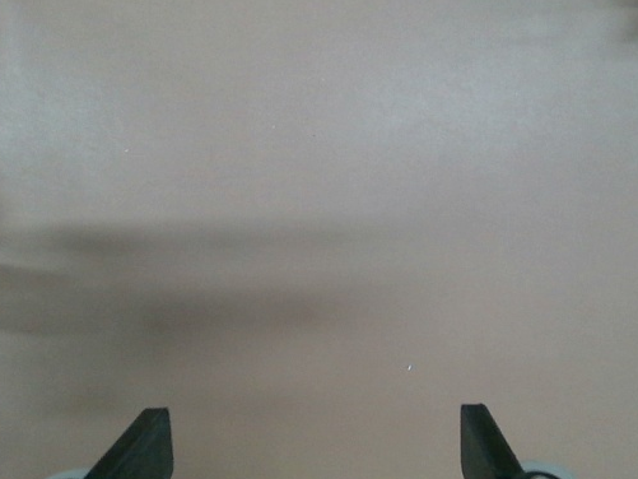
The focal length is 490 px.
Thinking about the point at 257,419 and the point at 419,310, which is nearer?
the point at 419,310

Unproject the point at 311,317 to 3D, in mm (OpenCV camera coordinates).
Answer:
(-9, 100, 631)

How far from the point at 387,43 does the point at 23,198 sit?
0.494m

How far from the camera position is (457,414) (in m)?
0.631

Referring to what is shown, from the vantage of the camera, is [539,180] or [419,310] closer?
[539,180]

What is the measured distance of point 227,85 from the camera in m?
0.592

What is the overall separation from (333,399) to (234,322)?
6.40 inches

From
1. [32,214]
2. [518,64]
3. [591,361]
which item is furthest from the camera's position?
[32,214]

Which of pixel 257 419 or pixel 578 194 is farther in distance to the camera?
pixel 257 419

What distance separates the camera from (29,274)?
0.666 meters

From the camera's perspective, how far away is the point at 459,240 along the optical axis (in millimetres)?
592

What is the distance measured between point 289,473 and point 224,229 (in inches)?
13.48

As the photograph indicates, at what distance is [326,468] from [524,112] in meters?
0.522

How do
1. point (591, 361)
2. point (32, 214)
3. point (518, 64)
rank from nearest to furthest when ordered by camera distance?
point (518, 64)
point (591, 361)
point (32, 214)

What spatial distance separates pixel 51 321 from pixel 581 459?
721mm

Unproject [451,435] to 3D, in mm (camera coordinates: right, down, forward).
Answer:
(174, 257, 637)

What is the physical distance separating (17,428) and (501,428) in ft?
2.167

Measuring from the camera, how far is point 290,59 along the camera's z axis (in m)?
0.577

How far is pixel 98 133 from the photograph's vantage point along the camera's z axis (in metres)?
0.621

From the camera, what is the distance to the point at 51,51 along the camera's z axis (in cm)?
61.0

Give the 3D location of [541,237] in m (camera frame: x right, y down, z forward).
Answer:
(0.270, -0.002, 0.579)

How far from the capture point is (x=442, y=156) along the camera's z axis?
0.576 meters

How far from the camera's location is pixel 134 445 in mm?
131
